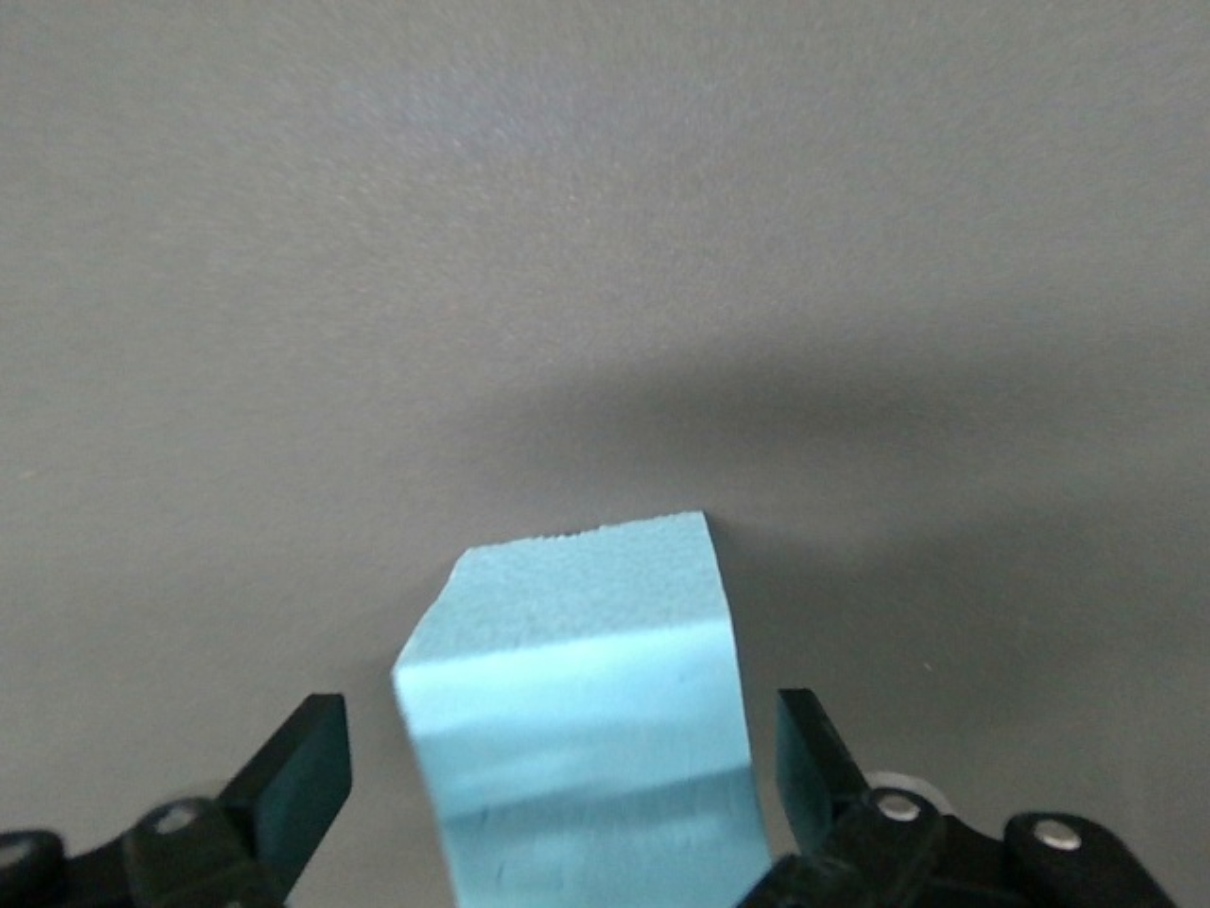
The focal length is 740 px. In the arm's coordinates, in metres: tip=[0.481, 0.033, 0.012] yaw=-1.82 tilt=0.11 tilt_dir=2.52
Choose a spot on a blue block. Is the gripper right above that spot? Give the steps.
Blue block: pixel (570, 672)
Spot straight below the gripper: (564, 739)
Offset right in the picture ≈ 0.006 m
Offset up in the picture ≈ 0.038 m
Picture right, in the arm's axes = (cos(yaw), sin(yaw)) = (cos(-1.82), sin(-1.82)) = (-0.247, -0.969)
Picture up, in the arm's axes = (-sin(yaw), cos(yaw)) = (0.969, -0.247)
Move = offset right · picture right + offset up · picture up = 0.006 · (-0.247, -0.969) + 0.038 · (0.969, -0.247) = (0.035, -0.015) m
New position = tip + move = (0.481, 0.033) + (0.035, -0.015) = (0.516, 0.018) m
Length of the move = √(0.035² + (-0.015)²) = 0.038 m
Lined up (within 0.02 m)? 0.038 ≥ 0.02, so no
